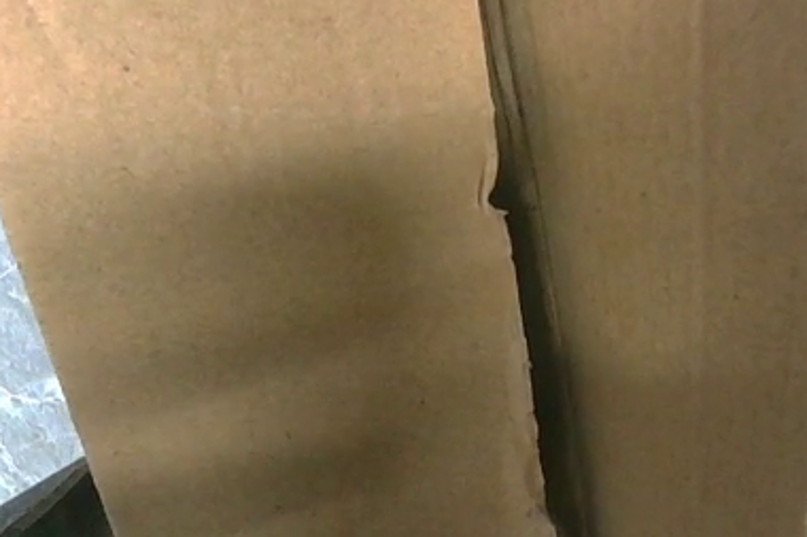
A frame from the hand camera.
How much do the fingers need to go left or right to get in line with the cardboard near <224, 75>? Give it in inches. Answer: The lateral shift required before the jaws line up with the cardboard near <224, 75> is 0.5 inches left.
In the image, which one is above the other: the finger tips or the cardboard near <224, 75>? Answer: In the image, the cardboard near <224, 75> is above the finger tips.
